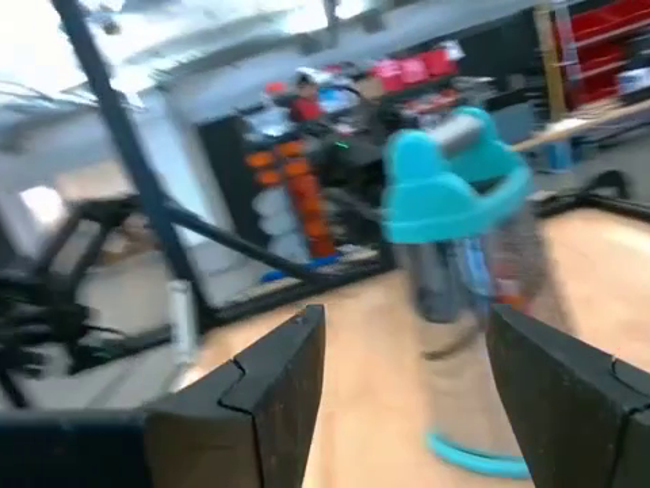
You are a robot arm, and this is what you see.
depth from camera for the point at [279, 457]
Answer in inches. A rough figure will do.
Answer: ~3 in
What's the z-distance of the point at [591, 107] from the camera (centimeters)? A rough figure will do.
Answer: ~237 cm
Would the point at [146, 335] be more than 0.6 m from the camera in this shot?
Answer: yes
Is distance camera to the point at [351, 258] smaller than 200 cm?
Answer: yes
